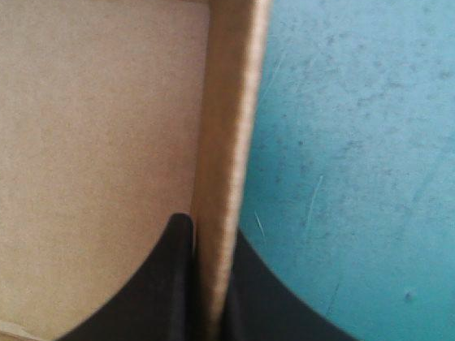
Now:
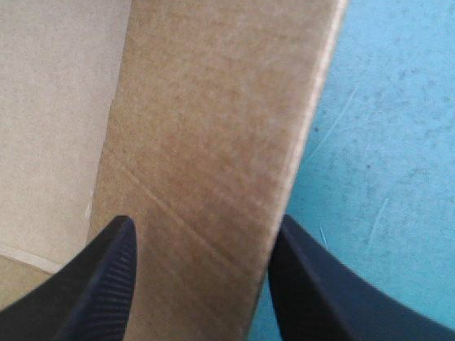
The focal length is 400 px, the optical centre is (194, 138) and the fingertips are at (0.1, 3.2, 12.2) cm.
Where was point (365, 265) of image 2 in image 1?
[304, 249]
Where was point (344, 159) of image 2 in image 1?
[275, 137]
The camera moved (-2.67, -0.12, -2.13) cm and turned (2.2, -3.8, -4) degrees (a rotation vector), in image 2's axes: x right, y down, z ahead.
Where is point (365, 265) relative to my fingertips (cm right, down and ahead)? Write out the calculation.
Same point in image 1: (304, 249)
Lens distortion: small
With the camera's turn undone = (304, 249) rotated by (-2.2, 3.8, 4) degrees = (326, 277)
Shift in x = 326 - 365 = -39 px
Pixels from centre = 326 - 194 = 132 px
Depth = (focal length * move right - pixels from centre * move ahead) / shift = (400 * (-2.67) - 132 * (-2.13)) / (-39) = (-1068 - (-281.16)) / (-39) = -786.84 / (-39) = 20.2 cm
Right of the camera = (x - centre x) * depth / focal length = (365 - 194) * 20.2 / 400 = 8.6 cm
Down from the camera = (y - centre y) * depth / focal length = (265 - 138) * 20.2 / 400 = 6.4 cm
Offset = (right, down, depth) - fingertips = (8.6, 6.4, 20.2) - (0.1, 3.2, 12.2) = (8.5, 3.2, 8.0) cm
Between the fingers? no
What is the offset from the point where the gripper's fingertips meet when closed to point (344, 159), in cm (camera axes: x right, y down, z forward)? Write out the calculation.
Same point in image 1: (275, 137)
Lens distortion: small
With the camera's turn undone = (275, 137) rotated by (-2.2, 3.8, 4) degrees = (302, 159)
Shift in x = 302 - 344 = -42 px
Pixels from centre = 302 - 194 = 108 px
Depth = (focal length * move right - pixels from centre * move ahead) / shift = (400 * (-2.67) - 108 * (-2.13)) / (-42) = (-1068 - (-230.04)) / (-42) = -837.96 / (-42) = 20.0 cm
Right of the camera = (x - centre x) * depth / focal length = (344 - 194) * 20.0 / 400 = 7.5 cm
Down from the camera = (y - centre y) * depth / focal length = (159 - 138) * 20.0 / 400 = 1.1 cm
Offset = (right, down, depth) - fingertips = (7.5, 1.1, 20.0) - (0.1, 3.2, 12.2) = (7.4, -2.1, 7.8) cm
Between the fingers? no
